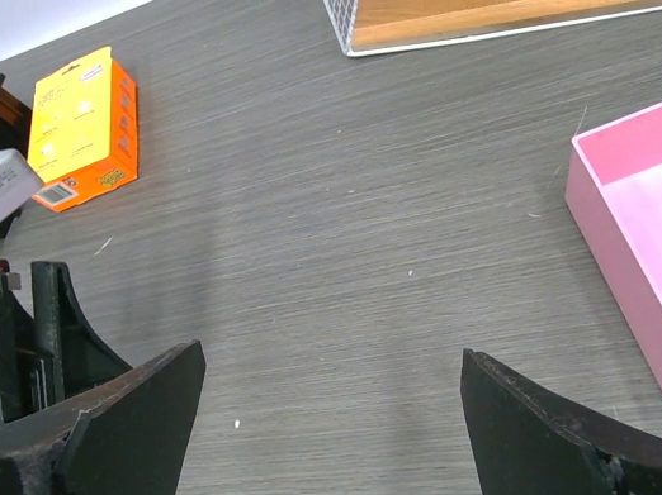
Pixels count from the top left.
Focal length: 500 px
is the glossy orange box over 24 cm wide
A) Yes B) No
B
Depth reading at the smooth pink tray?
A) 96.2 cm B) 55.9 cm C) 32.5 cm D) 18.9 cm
C
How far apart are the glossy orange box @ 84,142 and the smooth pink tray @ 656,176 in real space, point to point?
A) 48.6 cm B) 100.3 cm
A
